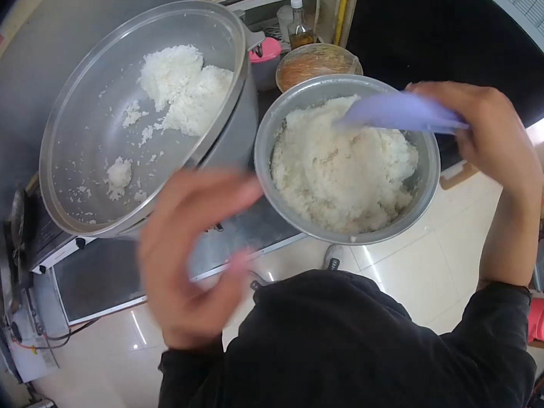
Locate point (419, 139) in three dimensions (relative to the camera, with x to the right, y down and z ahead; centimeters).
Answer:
(30.5, -13.9, 41.3)

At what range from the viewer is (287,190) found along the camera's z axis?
464mm

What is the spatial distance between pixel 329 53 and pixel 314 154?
383mm

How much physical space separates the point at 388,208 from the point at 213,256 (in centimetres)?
47.9

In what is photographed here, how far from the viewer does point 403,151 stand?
41.3 cm

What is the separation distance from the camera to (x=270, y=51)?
1.877 feet

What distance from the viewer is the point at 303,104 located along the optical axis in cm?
50.5

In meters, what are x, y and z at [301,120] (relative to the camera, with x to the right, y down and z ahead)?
(0.056, -0.171, 0.459)

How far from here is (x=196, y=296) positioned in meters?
0.14

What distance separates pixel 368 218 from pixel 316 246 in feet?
4.01

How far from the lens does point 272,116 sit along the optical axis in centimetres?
43.7

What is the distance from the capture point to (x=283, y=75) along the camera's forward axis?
57.5 cm

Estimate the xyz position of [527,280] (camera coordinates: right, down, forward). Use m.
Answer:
(0.332, 0.108, 0.157)

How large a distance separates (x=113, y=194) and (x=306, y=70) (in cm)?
58.6

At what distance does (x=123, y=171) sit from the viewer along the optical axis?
46.6 cm

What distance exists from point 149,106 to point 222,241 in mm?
423

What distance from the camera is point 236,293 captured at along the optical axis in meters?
0.14
